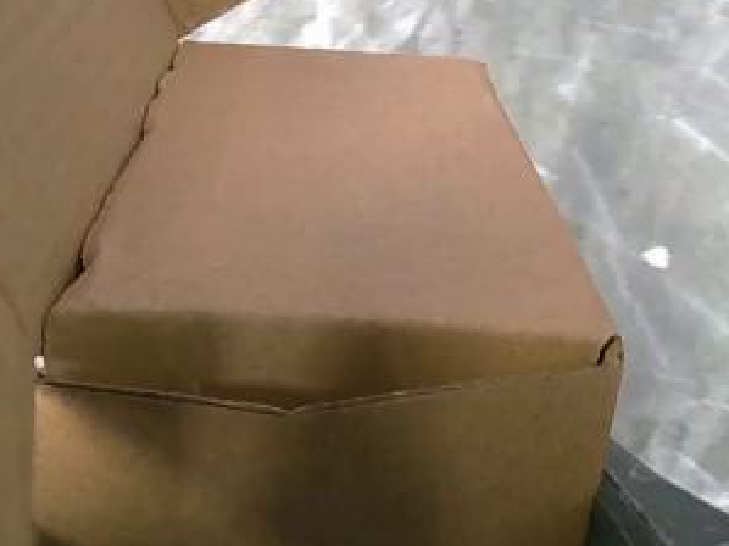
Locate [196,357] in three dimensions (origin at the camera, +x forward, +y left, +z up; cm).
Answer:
(8.7, 1.5, -0.8)

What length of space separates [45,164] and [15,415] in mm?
26

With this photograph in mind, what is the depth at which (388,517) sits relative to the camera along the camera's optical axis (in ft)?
0.303

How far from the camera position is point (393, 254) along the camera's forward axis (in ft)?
0.330

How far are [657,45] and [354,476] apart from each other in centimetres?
33.4

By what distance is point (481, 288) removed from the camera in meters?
0.096

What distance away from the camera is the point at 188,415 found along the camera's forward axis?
8.7cm

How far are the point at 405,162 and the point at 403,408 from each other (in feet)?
0.148

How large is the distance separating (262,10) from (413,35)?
74mm

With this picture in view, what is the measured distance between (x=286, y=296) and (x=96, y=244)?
22 mm

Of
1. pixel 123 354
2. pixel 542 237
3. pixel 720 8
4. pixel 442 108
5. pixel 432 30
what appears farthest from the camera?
pixel 432 30

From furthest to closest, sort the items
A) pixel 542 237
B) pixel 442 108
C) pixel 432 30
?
pixel 432 30 > pixel 442 108 > pixel 542 237

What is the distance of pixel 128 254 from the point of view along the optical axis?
0.096 m

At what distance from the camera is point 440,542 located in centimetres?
9.5

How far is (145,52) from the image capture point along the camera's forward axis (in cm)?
14.3

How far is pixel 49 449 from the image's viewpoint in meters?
0.089

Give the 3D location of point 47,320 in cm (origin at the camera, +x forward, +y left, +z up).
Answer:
(8.6, 2.8, -0.4)

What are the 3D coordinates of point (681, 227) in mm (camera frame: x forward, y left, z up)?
(350, -117, 16)

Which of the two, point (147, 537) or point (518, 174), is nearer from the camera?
point (147, 537)

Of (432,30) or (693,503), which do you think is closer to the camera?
(693,503)

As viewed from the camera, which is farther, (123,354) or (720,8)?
(720,8)

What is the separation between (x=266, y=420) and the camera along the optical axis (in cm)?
8.7
